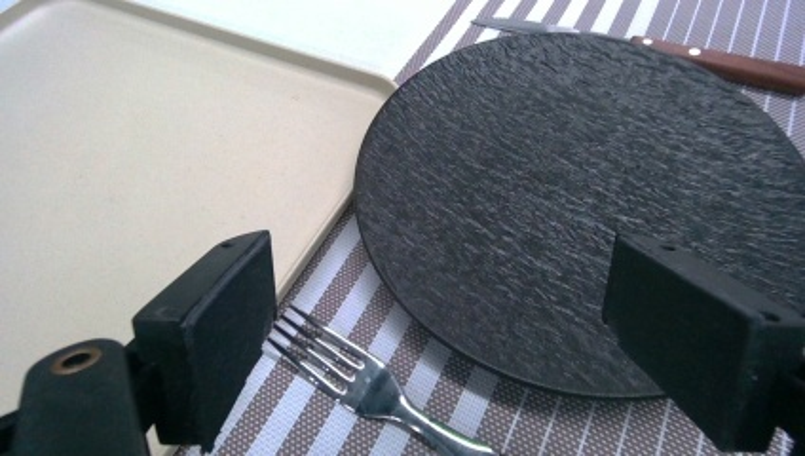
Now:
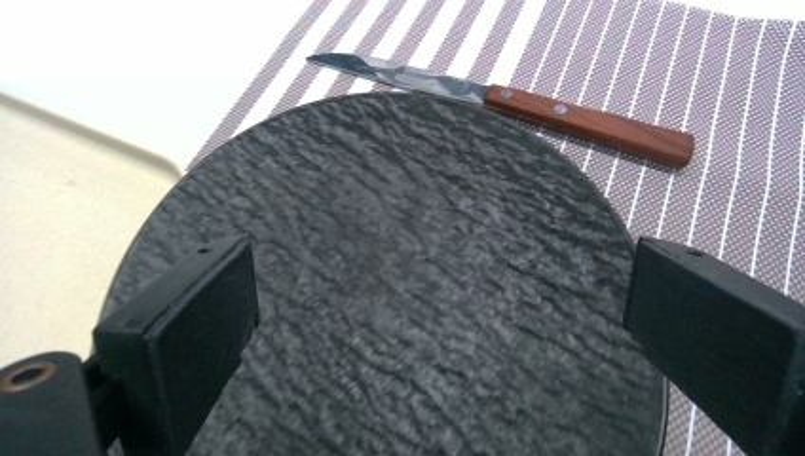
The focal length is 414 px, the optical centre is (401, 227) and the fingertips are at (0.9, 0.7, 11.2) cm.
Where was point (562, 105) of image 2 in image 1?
[696, 49]
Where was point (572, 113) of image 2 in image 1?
[705, 54]
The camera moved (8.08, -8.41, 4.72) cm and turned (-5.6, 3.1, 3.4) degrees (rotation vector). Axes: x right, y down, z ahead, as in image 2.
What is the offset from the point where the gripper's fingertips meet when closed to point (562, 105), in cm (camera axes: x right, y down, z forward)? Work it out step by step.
Match in image 1: (696, 49)
Lens distortion: small
Corrected for the turn = (696, 49) rotated by (5.6, -3.1, -3.4) degrees = (665, -11)
Shift in y = -11 - 105 = -116 px
Pixels from centre = -11 - 227 = -238 px
Depth = (focal length * move down - pixels from centre * move ahead) / shift = (414 * (-8.41) - (-238) * 4.72) / (-116) = (-3481.74 - (-1123.36)) / (-116) = -2358.38 / (-116) = 20.3 cm
Right of the camera = (x - centre x) * depth / focal length = (562 - 401) * 20.3 / 414 = 7.9 cm
Down from the camera = (y - centre y) * depth / focal length = (105 - 227) * 20.3 / 414 = -6.0 cm
From the fingertips = (right, down, depth) - fingertips = (7.9, -6.0, 20.3) - (0.9, 0.7, 11.2) = (7.0, -6.7, 9.1) cm
Between the fingers? no
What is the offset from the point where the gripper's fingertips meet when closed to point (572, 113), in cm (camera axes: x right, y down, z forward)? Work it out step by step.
Match in image 1: (705, 54)
Lens distortion: small
Corrected for the turn = (705, 54) rotated by (5.6, -3.1, -3.4) degrees = (673, -6)
Shift in y = -6 - 113 = -119 px
Pixels from centre = -6 - 227 = -233 px
Depth = (focal length * move down - pixels from centre * move ahead) / shift = (414 * (-8.41) - (-233) * 4.72) / (-119) = (-3481.74 - (-1099.76)) / (-119) = -2381.98 / (-119) = 20.0 cm
Right of the camera = (x - centre x) * depth / focal length = (572 - 401) * 20.0 / 414 = 8.3 cm
Down from the camera = (y - centre y) * depth / focal length = (113 - 227) * 20.0 / 414 = -5.5 cm
From the fingertips = (right, down, depth) - fingertips = (8.3, -5.5, 20.0) - (0.9, 0.7, 11.2) = (7.4, -6.2, 8.8) cm
Between the fingers? no
